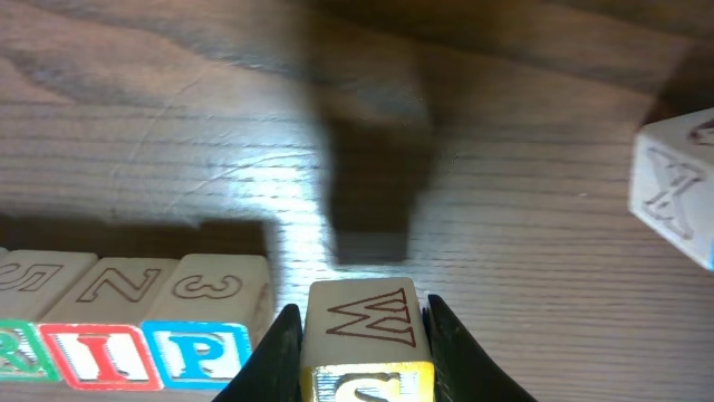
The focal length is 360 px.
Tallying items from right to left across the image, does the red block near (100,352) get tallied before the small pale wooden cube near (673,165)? no
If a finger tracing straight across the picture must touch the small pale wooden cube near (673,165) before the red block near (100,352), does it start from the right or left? right
